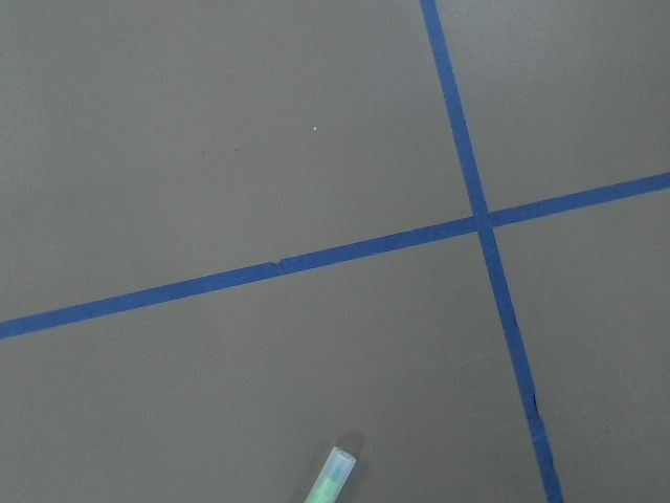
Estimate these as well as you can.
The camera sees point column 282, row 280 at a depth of 30.5 cm.
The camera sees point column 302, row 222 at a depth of 30.8 cm.
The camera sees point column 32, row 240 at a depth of 30.2 cm.
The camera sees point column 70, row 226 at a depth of 30.3 cm.
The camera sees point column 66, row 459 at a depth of 29.0 cm.
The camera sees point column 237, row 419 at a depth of 29.6 cm.
